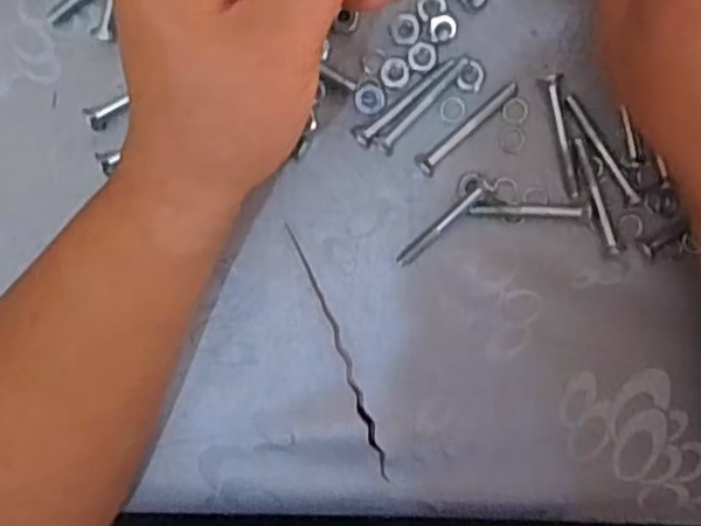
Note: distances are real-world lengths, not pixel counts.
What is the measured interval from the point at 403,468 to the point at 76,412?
0.15 metres

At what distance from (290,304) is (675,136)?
18.2 centimetres

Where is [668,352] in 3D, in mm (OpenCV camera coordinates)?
(149, 42, 356)

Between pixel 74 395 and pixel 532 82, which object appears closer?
pixel 74 395

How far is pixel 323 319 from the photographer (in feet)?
1.20

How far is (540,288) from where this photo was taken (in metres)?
0.36

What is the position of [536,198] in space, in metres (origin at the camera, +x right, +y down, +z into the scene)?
(0.085, -0.030, 0.353)

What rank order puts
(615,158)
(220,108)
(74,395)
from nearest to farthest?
1. (220,108)
2. (74,395)
3. (615,158)

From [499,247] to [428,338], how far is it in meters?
0.05

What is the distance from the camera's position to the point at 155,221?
0.28 metres

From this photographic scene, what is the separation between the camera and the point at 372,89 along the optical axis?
351 millimetres

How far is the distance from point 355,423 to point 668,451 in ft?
0.49

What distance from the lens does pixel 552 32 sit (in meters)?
0.35

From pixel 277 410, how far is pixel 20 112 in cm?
17.9

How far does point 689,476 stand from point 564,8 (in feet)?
0.74

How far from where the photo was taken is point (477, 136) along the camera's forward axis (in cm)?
35.2

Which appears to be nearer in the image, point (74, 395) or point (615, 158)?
point (74, 395)

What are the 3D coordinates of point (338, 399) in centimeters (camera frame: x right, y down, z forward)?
(-0.6, 6.4, 36.5)

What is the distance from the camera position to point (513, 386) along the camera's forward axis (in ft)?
1.19

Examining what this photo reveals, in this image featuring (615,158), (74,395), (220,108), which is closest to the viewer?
(220,108)

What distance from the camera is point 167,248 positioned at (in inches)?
11.28

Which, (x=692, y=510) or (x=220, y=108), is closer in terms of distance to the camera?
(x=220, y=108)

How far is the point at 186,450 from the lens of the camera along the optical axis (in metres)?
0.38
